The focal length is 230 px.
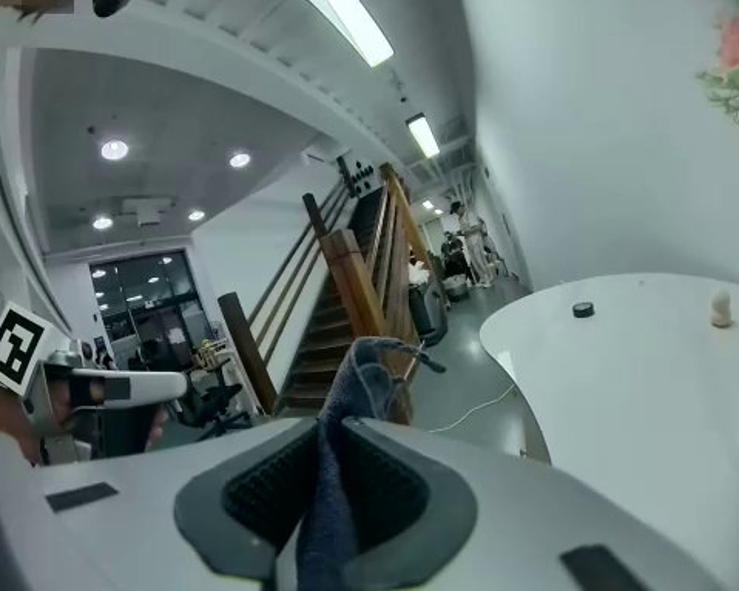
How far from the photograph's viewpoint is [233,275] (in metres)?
1.96

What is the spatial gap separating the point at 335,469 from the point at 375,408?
1.42 inches

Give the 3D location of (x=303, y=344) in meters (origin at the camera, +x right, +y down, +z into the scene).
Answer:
(-0.690, 0.521, 2.345)

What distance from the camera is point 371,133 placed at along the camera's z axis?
2.34 m

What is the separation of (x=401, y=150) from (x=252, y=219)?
2.34m

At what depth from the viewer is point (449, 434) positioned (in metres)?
1.14

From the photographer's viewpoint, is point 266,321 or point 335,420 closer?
point 335,420

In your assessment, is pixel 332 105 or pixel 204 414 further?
pixel 332 105

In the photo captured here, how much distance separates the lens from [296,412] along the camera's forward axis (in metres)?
1.85

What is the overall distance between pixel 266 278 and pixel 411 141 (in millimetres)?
2701

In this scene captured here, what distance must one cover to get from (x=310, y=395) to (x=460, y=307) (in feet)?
7.36

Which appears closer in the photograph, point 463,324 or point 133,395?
point 133,395

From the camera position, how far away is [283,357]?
215.3 centimetres

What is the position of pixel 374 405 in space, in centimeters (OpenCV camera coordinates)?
(0.3, 5.3, 10.7)

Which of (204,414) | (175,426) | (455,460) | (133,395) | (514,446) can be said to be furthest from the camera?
(175,426)

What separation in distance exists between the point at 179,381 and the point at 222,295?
6.332 feet

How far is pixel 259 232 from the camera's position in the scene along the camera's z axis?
7.681 feet

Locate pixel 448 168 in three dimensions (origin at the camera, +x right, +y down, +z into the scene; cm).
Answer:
(138.6, -215.5, 374.3)

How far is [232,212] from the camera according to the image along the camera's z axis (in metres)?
2.10

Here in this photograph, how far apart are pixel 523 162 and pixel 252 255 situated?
2761mm

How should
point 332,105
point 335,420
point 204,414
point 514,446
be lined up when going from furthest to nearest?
point 332,105
point 204,414
point 514,446
point 335,420

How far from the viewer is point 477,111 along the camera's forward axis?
93.89 inches

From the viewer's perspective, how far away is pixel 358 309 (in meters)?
1.18
